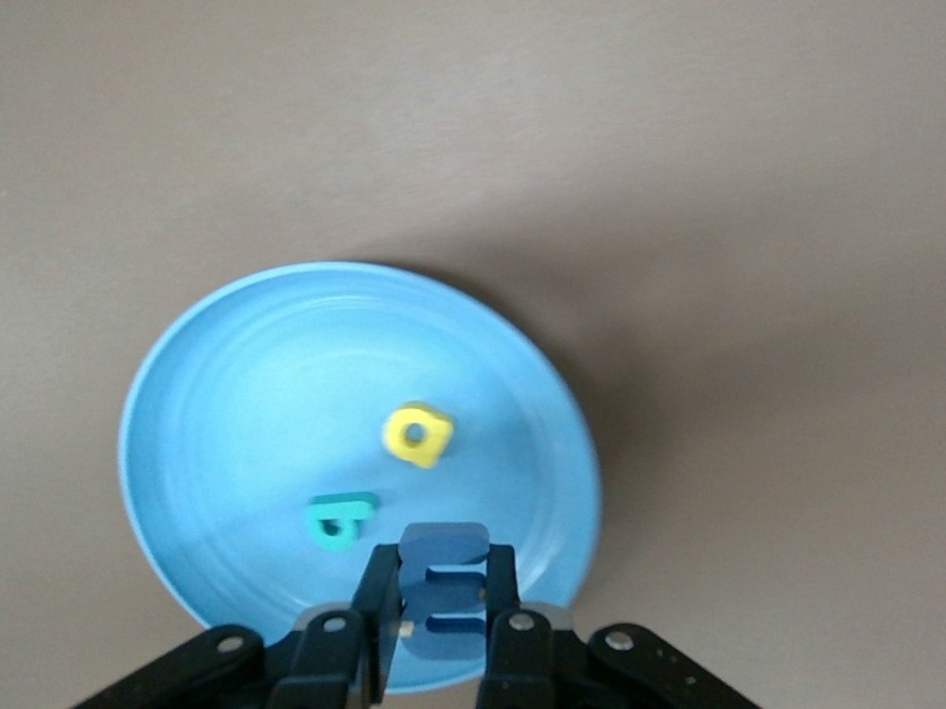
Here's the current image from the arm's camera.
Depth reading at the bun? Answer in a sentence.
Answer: There isn't a bun in this view.
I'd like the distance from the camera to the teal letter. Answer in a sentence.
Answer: I'd estimate 253 millimetres.
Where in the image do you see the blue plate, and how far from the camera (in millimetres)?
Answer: (222, 399), 242 millimetres
